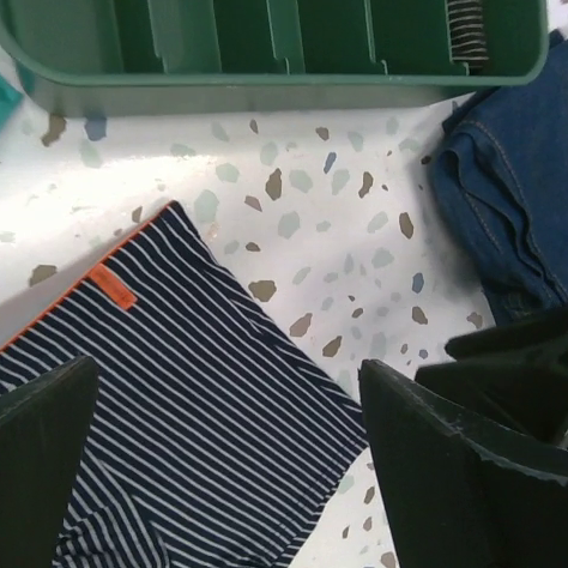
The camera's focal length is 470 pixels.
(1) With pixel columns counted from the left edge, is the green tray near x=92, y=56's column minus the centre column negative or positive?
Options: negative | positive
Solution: negative
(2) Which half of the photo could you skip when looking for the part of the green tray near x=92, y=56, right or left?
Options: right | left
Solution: right
